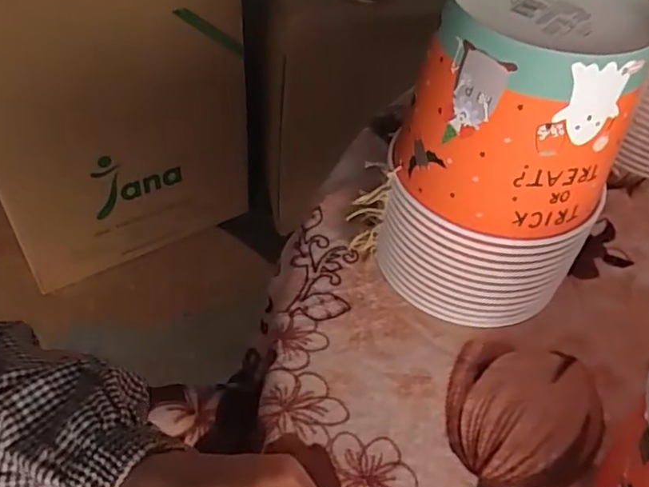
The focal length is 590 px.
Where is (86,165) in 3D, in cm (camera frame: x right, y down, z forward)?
(-48.7, -15.9, 121.2)

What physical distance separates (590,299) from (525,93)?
0.234m

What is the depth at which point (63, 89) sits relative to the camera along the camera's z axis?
109.2 centimetres

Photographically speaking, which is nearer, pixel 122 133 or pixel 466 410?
pixel 466 410

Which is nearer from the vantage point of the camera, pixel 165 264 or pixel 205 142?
pixel 205 142

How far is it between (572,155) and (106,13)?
93.3 centimetres

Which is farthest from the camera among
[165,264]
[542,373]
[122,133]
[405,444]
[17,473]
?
[165,264]

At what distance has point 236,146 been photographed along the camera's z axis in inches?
52.81

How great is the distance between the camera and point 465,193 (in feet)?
1.278

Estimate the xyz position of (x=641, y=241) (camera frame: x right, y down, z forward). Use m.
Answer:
(0.298, -0.002, 0.554)

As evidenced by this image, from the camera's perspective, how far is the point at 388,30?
129.7 centimetres

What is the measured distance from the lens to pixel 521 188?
37.5cm

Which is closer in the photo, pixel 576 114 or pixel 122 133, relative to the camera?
pixel 576 114

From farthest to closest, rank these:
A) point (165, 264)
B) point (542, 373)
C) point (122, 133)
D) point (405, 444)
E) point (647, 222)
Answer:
point (165, 264) → point (122, 133) → point (647, 222) → point (542, 373) → point (405, 444)

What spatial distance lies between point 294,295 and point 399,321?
8.6 cm

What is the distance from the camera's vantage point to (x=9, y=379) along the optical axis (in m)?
0.299

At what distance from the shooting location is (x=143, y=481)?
0.841ft

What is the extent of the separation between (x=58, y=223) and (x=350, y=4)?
771 millimetres

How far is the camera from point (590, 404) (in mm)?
425

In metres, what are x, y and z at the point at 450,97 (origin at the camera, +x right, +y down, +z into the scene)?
(0.078, -0.091, 0.366)

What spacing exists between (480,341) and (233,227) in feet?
3.820

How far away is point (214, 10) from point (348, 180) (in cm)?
68.6

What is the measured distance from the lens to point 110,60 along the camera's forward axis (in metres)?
1.095
